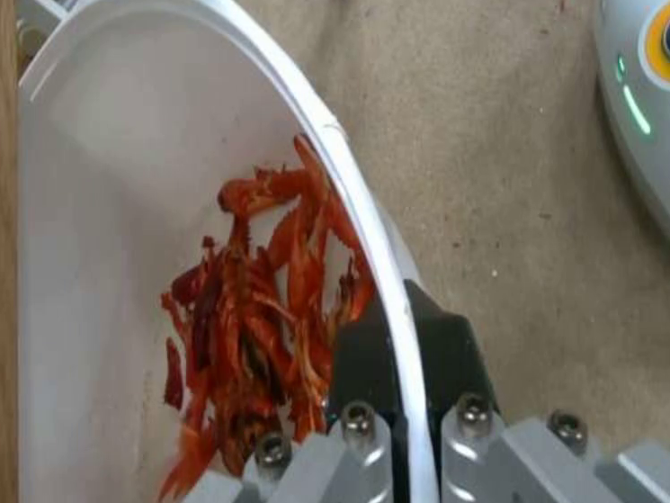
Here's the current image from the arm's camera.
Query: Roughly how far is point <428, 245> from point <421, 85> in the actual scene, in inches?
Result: 9.9 in
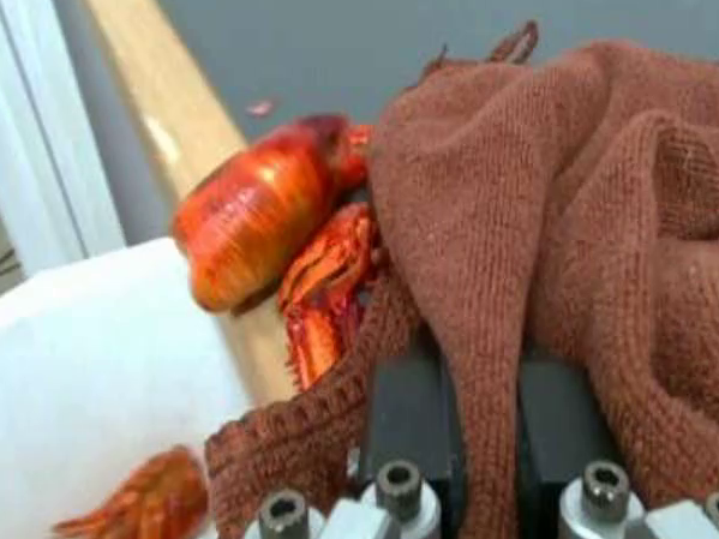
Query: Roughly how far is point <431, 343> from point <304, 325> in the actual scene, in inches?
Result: 1.7 in
